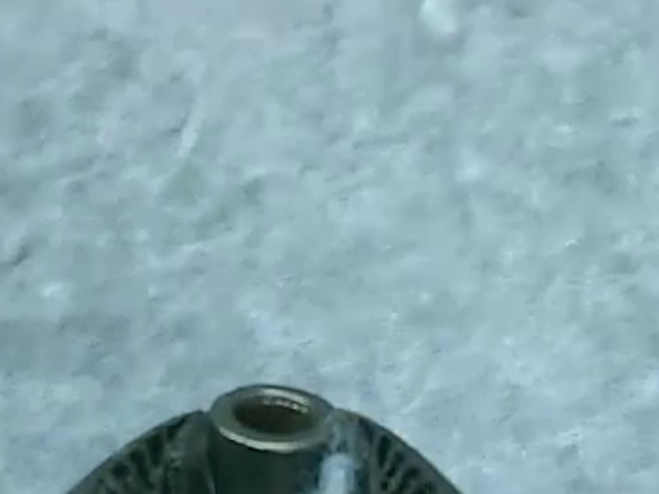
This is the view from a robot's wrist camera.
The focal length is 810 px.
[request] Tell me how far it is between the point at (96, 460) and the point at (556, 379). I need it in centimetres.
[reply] 9.4
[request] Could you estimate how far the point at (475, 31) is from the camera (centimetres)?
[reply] 15.6
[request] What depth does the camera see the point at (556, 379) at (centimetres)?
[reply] 15.0
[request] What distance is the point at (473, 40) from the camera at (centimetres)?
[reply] 15.6
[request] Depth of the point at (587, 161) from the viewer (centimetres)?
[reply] 15.1
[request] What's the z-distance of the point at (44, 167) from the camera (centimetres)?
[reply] 17.2
